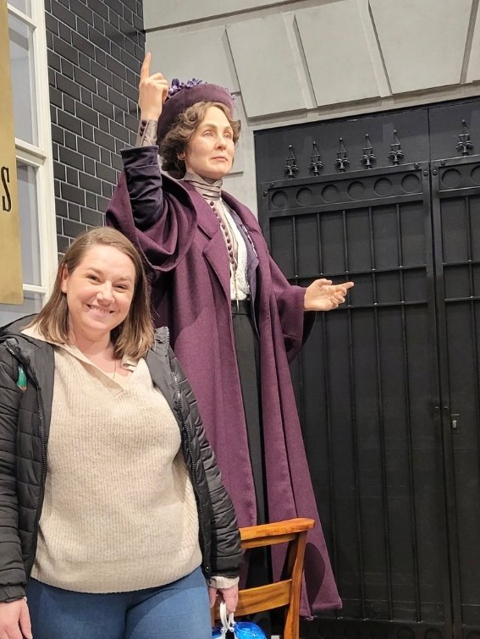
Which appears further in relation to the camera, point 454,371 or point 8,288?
point 454,371

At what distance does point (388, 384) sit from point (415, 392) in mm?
113

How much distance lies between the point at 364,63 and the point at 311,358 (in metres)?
1.22

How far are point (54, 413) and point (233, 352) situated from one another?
2.92 ft

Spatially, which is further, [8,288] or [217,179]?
[217,179]

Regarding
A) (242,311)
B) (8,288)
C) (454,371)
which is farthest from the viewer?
(454,371)

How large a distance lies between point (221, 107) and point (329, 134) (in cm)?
136

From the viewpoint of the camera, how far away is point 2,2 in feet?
7.26

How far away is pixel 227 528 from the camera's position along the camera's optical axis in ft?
6.45

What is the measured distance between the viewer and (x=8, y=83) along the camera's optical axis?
87.5 inches

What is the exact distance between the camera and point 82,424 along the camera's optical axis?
5.64 feet

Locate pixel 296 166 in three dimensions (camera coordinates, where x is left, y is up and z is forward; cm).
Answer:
(-23, 64, 392)

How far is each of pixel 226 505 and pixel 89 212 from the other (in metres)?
1.88

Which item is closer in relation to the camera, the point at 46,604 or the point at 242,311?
the point at 46,604

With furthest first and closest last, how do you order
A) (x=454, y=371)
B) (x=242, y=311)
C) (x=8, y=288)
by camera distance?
(x=454, y=371) > (x=242, y=311) > (x=8, y=288)

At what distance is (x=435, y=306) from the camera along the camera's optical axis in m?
3.73

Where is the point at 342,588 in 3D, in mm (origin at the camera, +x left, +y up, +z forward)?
(-425, -1118, 3758)

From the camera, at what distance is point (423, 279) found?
3.76 meters

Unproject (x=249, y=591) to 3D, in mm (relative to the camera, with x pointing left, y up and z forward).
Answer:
(-24, -703, 2327)

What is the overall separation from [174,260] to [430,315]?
62.2 inches

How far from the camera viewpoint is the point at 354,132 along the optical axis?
152 inches

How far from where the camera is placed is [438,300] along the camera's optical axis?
3.72 metres

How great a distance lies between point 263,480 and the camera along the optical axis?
262 centimetres
